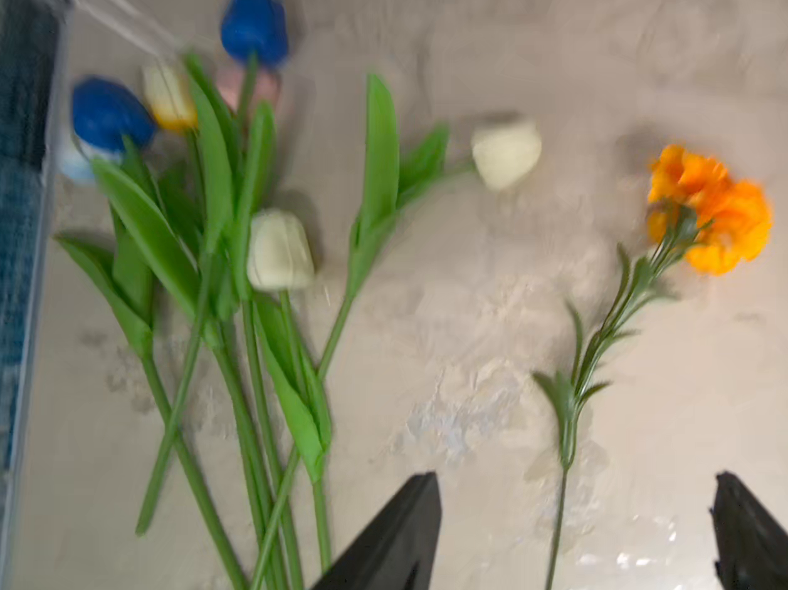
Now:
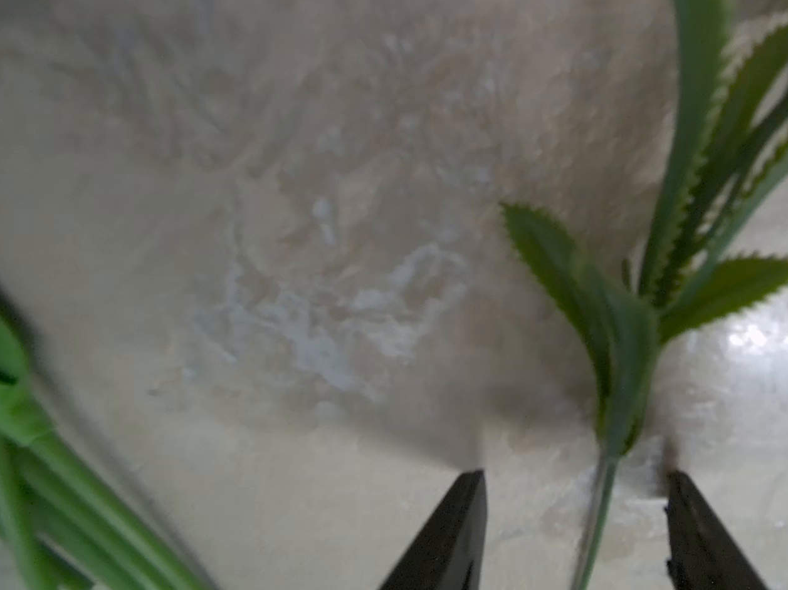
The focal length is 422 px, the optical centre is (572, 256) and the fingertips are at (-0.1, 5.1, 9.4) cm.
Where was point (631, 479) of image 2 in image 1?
[573, 494]
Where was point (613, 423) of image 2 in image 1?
[565, 453]
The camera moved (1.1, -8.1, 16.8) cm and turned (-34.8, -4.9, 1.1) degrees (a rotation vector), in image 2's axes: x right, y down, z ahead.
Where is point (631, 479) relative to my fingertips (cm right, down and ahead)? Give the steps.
In image 1: (573, 494)
Lens distortion: small
Without the rotation = (573, 494) rotated by (34.8, 4.9, -1.1) degrees = (610, 216)
Shift in y = 216 - 479 = -263 px
Pixels from centre = 216 - 256 = -40 px
Depth = (focal length · move down - pixels from centre · move ahead) / shift = (422 · (-8.1) - (-40) · 16.8) / (-263) = (-3418.2 - (-672)) / (-263) = -2746.2 / (-263) = 10.4 cm
Right of the camera ≈ 1.5 cm
Down from the camera ≈ 5.2 cm
From the fingertips = (right, down, depth) - fingertips = (1.5, 5.2, 10.4) - (-0.1, 5.1, 9.4) = (1.6, 0.1, 1.0) cm
Would the fingertips close on that exact spot? maybe
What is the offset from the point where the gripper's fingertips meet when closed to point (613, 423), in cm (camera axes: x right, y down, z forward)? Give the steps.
In image 1: (565, 453)
Lens distortion: small, but non-square pixels can throw off triangulation
Estimated depth ≈ 8.4 cm
Right of the camera ≈ 0.8 cm
Down from the camera ≈ 3.1 cm
From the fingertips = (right, down, depth) - fingertips = (0.8, 3.1, 8.4) - (-0.1, 5.1, 9.4) = (0.9, -2.0, -1.0) cm
Would the fingertips close on that exact spot? no
